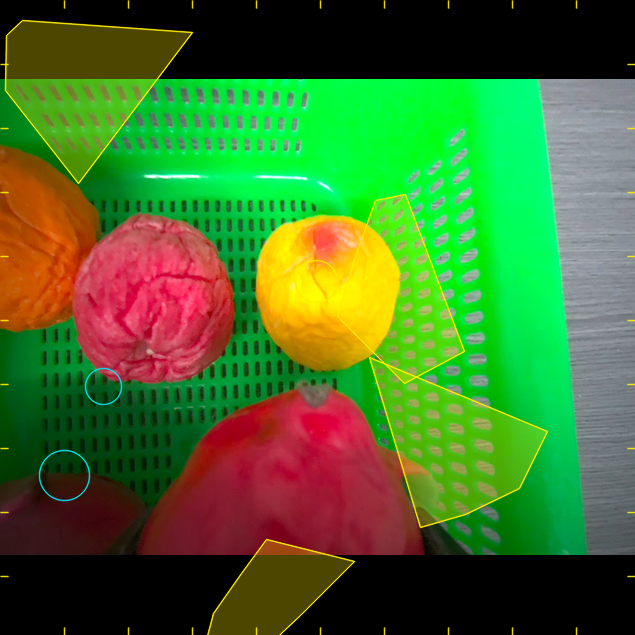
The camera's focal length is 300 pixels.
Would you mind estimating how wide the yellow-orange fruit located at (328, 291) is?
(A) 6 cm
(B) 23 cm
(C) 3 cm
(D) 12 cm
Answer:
A
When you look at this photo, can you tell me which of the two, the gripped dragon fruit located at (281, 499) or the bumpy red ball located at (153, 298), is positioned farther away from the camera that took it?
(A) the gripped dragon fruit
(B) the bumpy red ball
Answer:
B
